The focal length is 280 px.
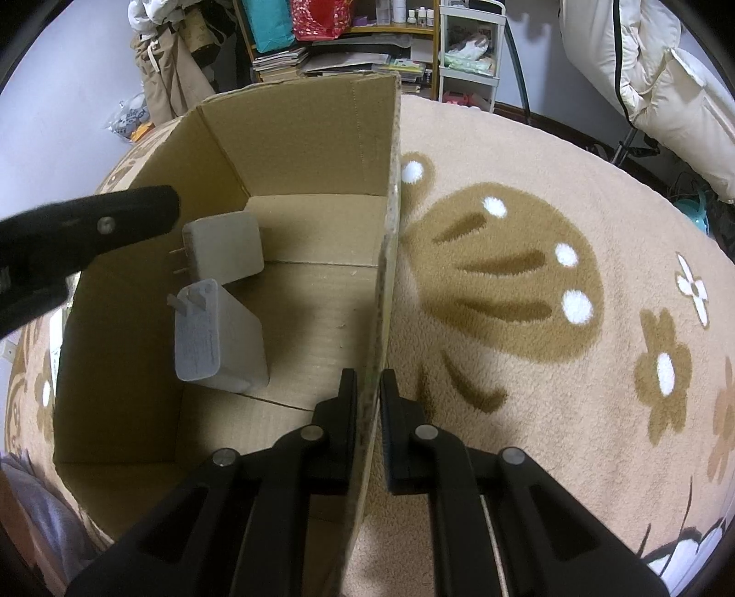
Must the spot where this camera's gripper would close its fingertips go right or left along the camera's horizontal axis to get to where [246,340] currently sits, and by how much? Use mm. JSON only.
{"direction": "left", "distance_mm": 69}

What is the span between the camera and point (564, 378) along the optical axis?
0.151 meters

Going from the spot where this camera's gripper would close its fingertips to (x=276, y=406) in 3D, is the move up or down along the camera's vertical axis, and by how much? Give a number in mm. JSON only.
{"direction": "down", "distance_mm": 26}

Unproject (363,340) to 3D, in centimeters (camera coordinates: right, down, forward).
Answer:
(-0.1, 2.2, 17.6)

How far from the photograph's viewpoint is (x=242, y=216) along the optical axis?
17.2cm

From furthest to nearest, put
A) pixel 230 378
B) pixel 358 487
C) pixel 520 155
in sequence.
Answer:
pixel 520 155
pixel 230 378
pixel 358 487

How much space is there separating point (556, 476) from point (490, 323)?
11.5cm

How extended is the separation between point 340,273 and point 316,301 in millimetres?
26

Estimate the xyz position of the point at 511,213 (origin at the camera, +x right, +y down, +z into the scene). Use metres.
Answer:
(0.124, -0.078, 0.209)

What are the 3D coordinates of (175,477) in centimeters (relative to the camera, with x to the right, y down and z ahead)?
(-12.6, 11.4, 13.1)

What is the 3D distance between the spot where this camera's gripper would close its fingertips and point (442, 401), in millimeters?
55

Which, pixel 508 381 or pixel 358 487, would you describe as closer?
pixel 358 487

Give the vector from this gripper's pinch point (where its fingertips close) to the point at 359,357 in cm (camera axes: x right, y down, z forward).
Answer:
(-0.5, -0.5, 4.2)

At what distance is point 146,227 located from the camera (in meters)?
0.072

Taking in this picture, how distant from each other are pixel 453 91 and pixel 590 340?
3.596 feet

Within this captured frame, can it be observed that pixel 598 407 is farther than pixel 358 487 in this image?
Yes

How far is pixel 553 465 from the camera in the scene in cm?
12.9

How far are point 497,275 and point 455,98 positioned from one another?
3.366ft

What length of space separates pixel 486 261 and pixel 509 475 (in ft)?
0.534

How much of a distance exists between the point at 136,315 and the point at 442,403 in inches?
7.49

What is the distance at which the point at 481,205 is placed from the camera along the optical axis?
0.702 ft

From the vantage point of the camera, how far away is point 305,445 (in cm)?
7.2

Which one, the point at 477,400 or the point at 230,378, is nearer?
the point at 230,378

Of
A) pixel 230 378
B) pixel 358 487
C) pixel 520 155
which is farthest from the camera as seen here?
pixel 520 155

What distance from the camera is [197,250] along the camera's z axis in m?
0.149

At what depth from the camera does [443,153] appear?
0.816 ft

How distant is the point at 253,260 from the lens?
18.5 centimetres
